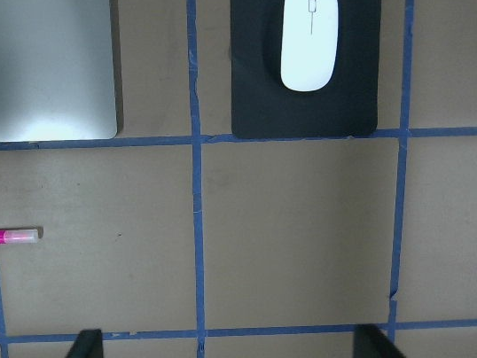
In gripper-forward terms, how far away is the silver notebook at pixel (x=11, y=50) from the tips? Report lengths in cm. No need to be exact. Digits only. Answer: 30
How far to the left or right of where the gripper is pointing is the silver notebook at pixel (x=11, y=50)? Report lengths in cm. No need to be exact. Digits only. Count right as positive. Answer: -21
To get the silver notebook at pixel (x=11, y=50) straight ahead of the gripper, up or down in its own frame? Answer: up
